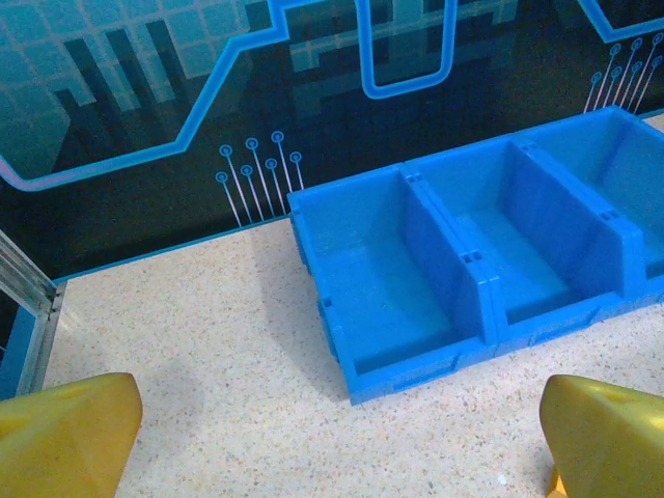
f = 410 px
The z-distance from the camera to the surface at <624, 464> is 2.7 inches.
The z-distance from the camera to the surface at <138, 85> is 18.5 inches.
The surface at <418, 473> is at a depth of 14.5 inches.
